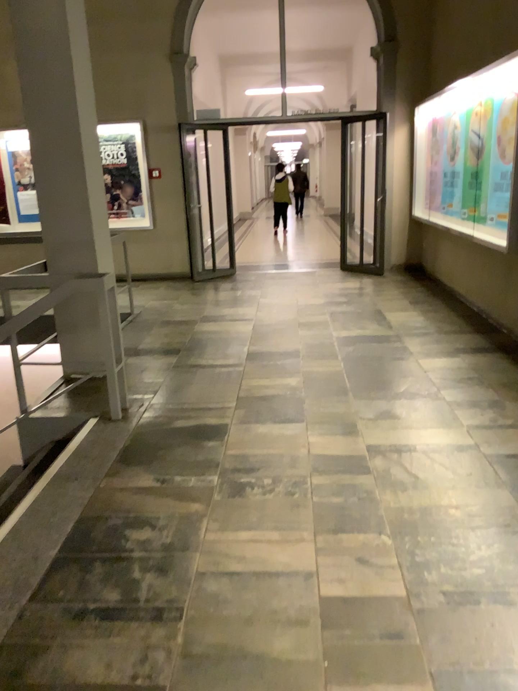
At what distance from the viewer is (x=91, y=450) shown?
3.16m

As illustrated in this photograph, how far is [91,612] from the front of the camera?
1.95 meters

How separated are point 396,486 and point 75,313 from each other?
237 centimetres

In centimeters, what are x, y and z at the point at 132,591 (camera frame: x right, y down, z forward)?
(-45, 91, 205)

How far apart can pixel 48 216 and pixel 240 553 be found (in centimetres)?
282

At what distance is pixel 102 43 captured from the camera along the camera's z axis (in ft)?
14.3

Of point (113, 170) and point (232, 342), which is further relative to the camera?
point (232, 342)

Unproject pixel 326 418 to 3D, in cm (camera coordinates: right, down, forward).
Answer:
(41, 49, 344)

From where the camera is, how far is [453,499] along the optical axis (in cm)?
253

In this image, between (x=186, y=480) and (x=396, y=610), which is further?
(x=186, y=480)

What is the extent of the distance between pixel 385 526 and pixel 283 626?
2.26 ft

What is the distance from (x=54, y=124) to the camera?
12.7 feet

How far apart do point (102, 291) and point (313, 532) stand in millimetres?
1990

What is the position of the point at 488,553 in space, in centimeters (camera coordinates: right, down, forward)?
(88, 82, 217)

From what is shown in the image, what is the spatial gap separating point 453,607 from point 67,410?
256 cm

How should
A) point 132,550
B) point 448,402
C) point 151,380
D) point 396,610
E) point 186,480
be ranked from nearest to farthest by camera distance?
point 396,610 < point 132,550 < point 186,480 < point 448,402 < point 151,380

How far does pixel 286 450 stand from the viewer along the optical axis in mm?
3055

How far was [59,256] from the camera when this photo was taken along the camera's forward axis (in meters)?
4.09

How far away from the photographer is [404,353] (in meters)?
4.54

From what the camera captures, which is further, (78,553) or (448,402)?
(448,402)

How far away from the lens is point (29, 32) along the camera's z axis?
3.71 metres

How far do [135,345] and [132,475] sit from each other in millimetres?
2158

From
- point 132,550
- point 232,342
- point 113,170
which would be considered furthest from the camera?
point 232,342
